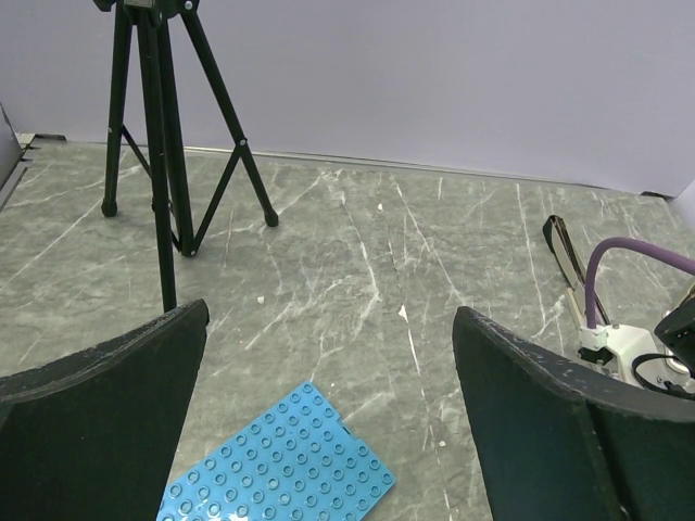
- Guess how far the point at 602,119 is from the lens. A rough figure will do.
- 0.72 m or so.
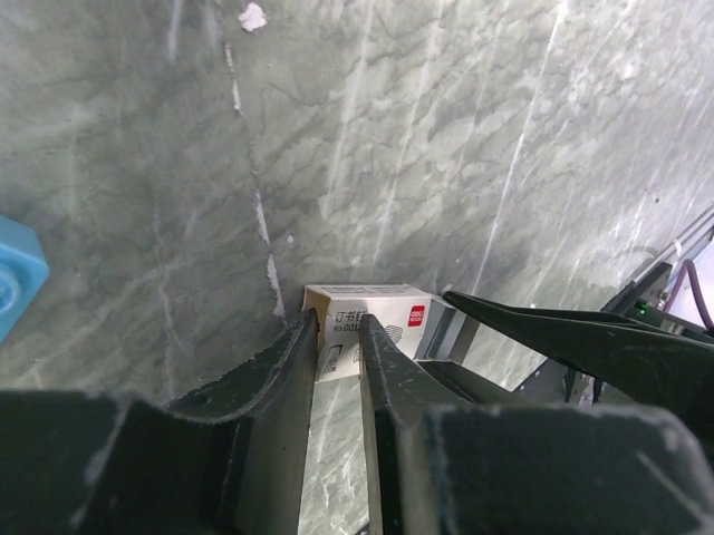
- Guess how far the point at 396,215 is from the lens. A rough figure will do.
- 0.17 m or so.
